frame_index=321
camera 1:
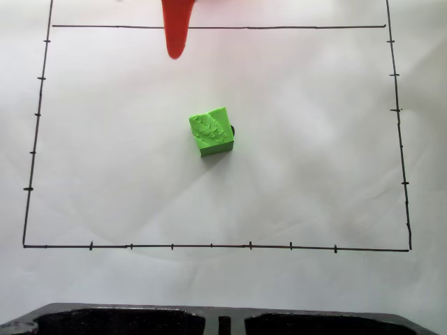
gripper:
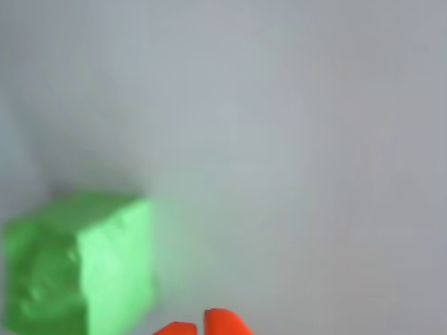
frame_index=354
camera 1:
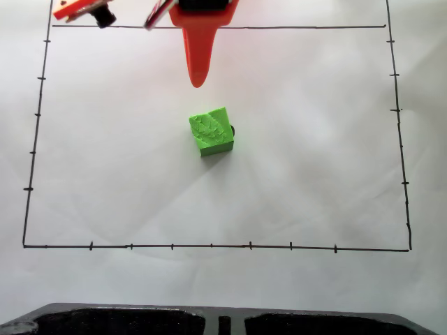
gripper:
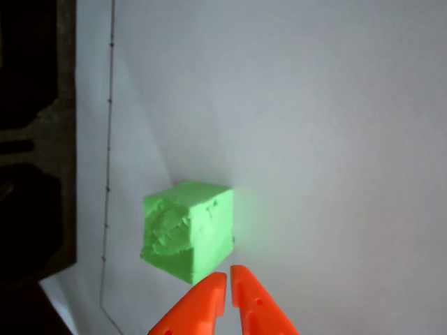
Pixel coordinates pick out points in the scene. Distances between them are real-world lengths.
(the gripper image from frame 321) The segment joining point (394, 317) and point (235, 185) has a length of 9.9 centimeters.
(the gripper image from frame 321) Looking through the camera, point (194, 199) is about 27.1 centimeters away.
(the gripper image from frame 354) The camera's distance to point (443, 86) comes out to 9.2 centimeters.
